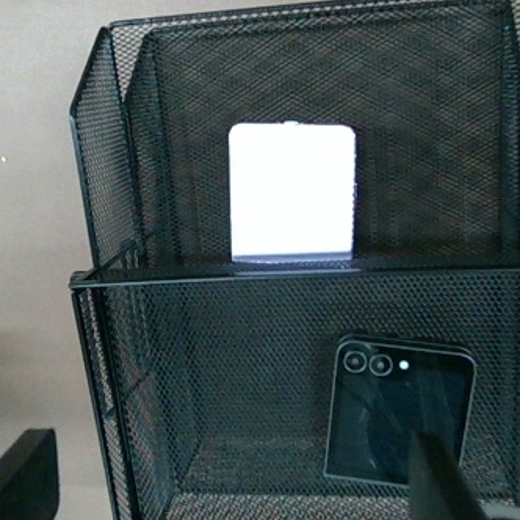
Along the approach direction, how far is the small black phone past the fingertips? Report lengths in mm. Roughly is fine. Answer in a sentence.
Ignoring sideways offset, the small black phone is ahead of the fingertips along the gripper's axis by 145mm.
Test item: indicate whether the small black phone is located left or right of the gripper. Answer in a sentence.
From the hand's current position, the small black phone is to the right.
